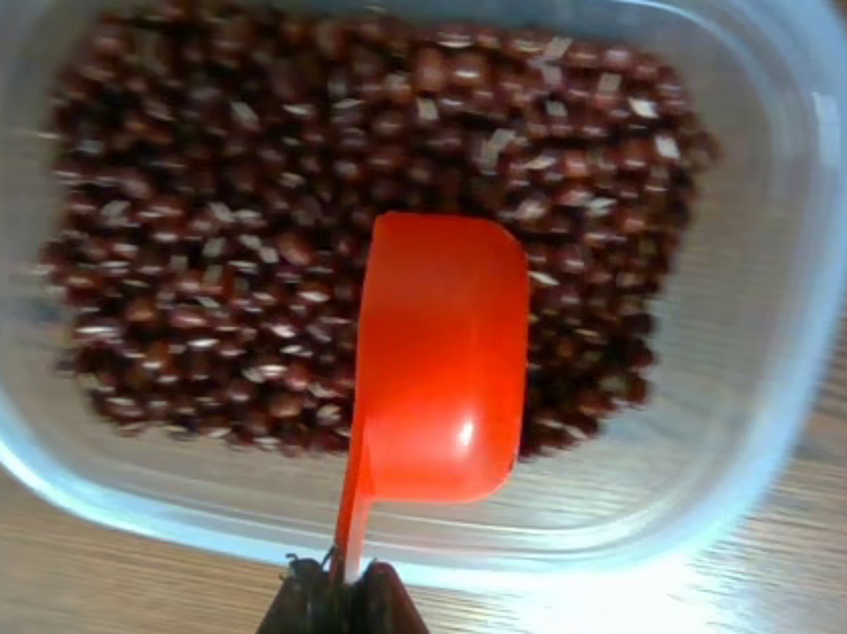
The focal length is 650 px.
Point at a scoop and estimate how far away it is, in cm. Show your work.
Pixel: (446, 279)
Edges: (355, 393), (521, 412)
Size in pixels = sqrt((521 - 355)^2 + (412 - 393)^2) = 167 px
True size ≈ 2.9 cm
Distance from the camera = focal length * true size / size in pixels = 650 * 2.9 / 167 = 11.3 cm
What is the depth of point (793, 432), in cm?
18.4
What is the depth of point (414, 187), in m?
0.136
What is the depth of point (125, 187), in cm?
13.4
